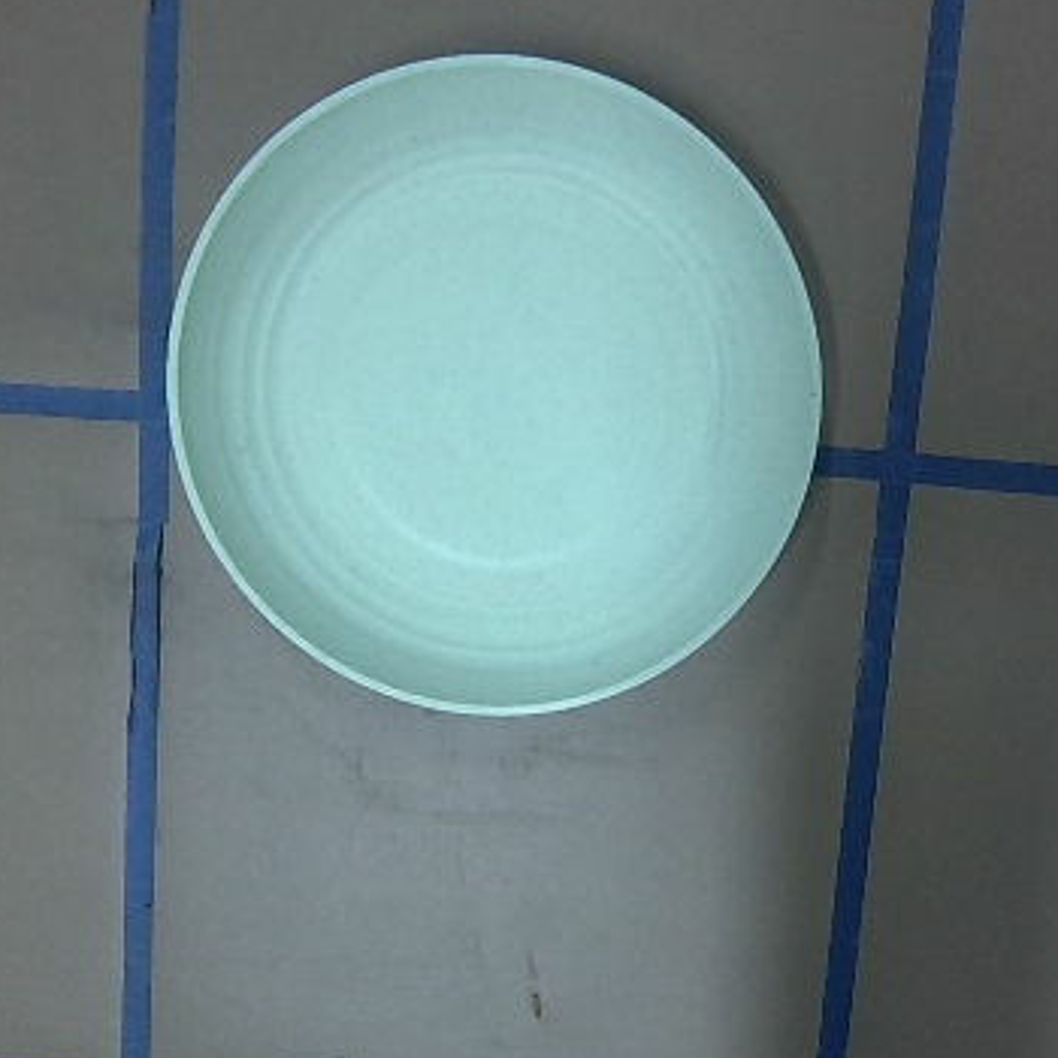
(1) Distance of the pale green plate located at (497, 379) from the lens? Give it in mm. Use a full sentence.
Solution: The range from the camera to the pale green plate located at (497, 379) is 449 millimeters.
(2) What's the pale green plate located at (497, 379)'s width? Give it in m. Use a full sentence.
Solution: The real-world width of the pale green plate located at (497, 379) is close to 0.202 meters.
